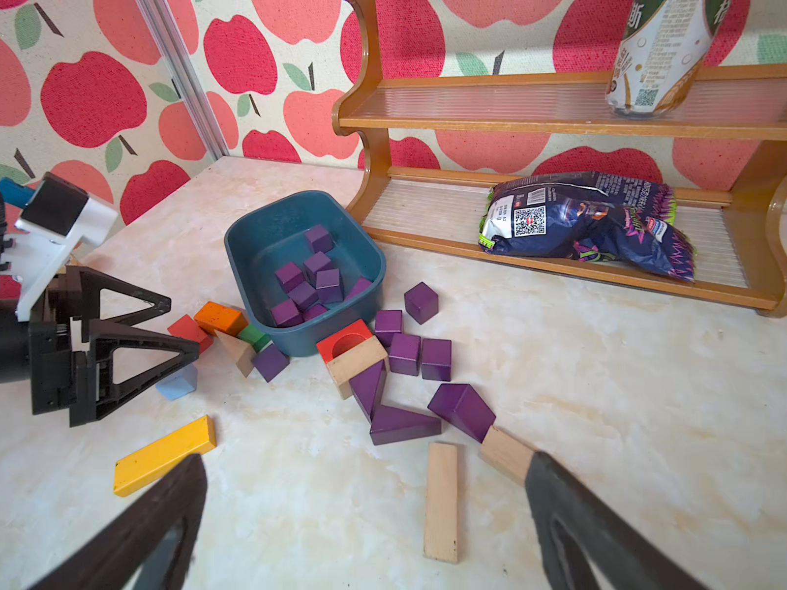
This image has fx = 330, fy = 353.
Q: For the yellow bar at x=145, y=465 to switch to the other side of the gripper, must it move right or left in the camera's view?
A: right
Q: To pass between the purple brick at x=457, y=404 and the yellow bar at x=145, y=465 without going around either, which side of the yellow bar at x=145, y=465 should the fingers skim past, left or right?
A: right
